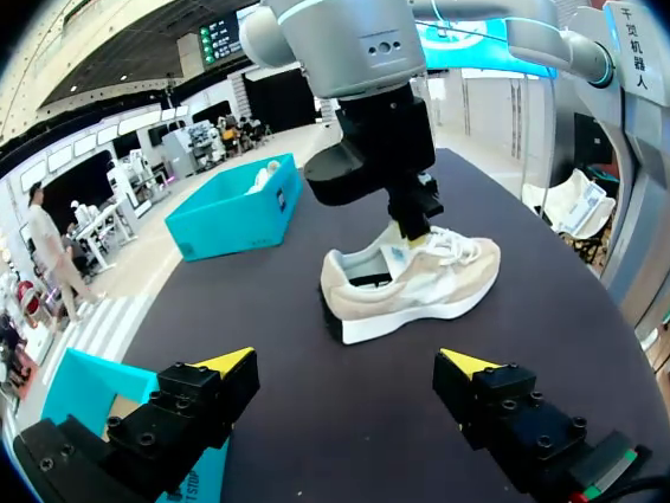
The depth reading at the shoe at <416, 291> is 291 mm.
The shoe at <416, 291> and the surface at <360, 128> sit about 201 mm from each other.
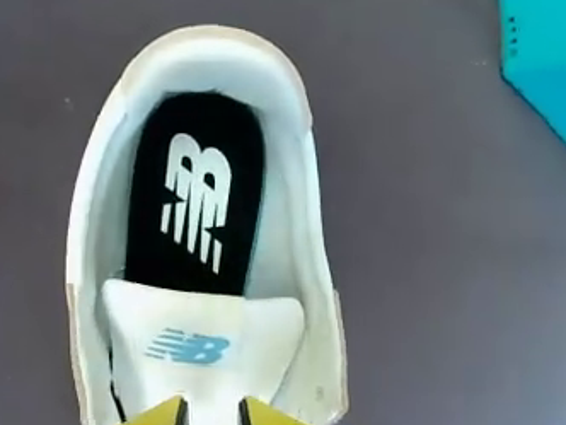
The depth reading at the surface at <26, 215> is 162 mm.
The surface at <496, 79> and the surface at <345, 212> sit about 210 mm from each other.
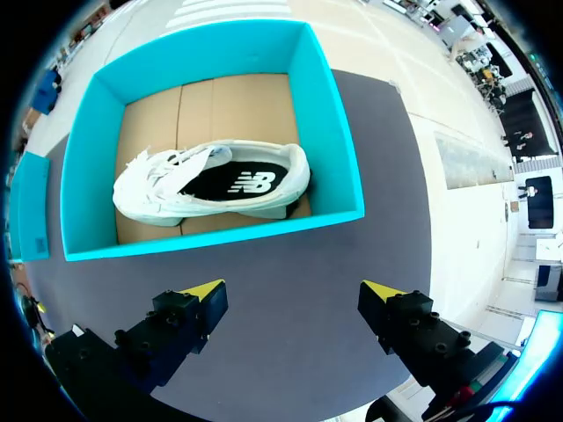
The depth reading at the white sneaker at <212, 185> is 215 mm.
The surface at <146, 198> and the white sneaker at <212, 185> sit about 86 mm from each other.
